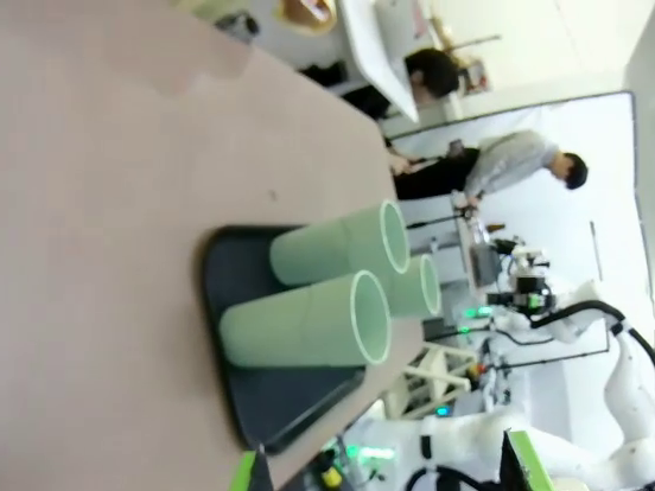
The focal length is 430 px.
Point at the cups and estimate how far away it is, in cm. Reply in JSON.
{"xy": [309, 321], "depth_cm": 37.9}
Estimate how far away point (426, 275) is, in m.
0.607
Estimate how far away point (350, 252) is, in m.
0.481
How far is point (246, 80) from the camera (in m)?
0.545
